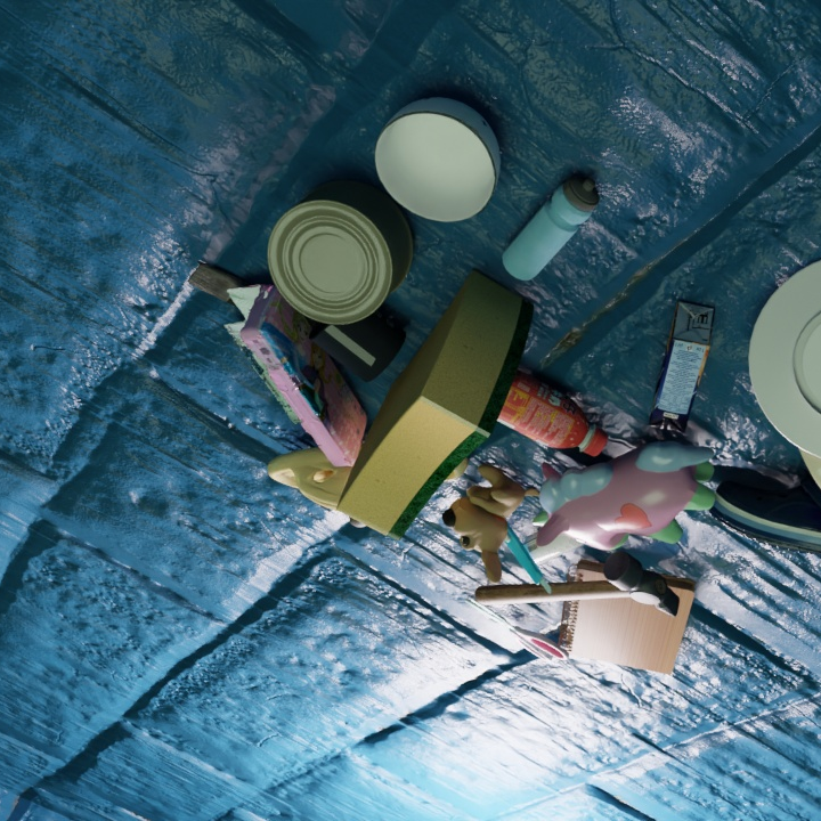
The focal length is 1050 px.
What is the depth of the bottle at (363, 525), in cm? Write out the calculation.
Opposite edges: (349, 523), (412, 520)
Physical span ~ 8.2 cm
Span in pixels = sqrt((412 - 349)**2 + (523 - 520)**2) = 63 px
Distance = focal length * physical span / span in pixels = 1050 * 8.2 / 63 = 136.7 cm
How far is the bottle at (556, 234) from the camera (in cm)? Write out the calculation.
Opposite edges: (592, 179), (510, 275)
Physical span ~ 12.1 cm
Span in pixels = sqrt((592 - 510)**2 + (275 - 179)**2) = 126 px
Distance = focal length * physical span / span in pixels = 1050 * 12.1 / 126 = 100.8 cm
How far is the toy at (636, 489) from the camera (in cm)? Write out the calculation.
Opposite edges: (537, 495), (712, 474)
Physical span ~ 20.2 cm
Span in pixels = sqrt((712 - 537)**2 + (495 - 474)**2) = 176 px
Distance = focal length * physical span / span in pixels = 1050 * 20.2 / 176 = 120.5 cm
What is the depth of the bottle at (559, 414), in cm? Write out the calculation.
Opposite edges: (507, 393), (605, 446)
Physical span ~ 12.5 cm
Span in pixels = sqrt((605 - 507)**2 + (446 - 393)**2) = 111 px
Distance = focal length * physical span / span in pixels = 1050 * 12.5 / 111 = 118.2 cm
